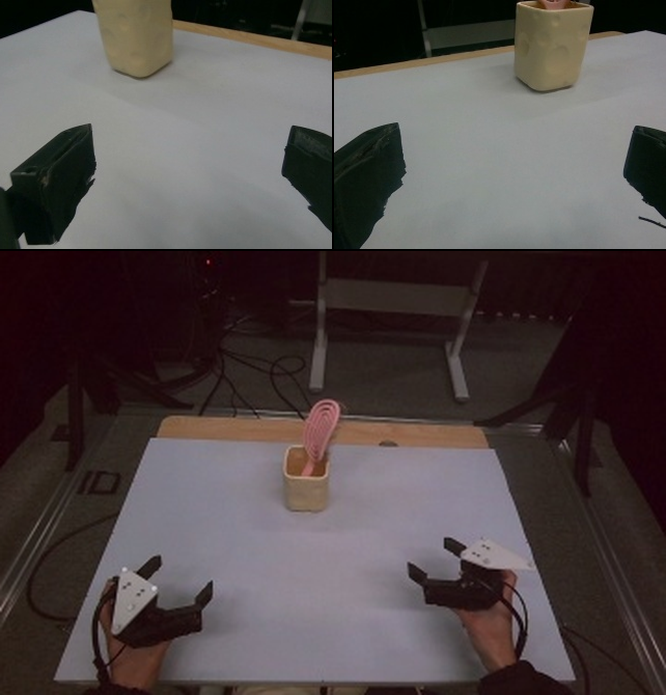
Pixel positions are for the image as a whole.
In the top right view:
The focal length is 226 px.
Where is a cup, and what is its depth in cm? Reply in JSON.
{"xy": [552, 44], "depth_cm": 28.4}
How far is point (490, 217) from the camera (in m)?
0.17
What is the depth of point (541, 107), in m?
0.30
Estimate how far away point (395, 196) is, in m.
0.19
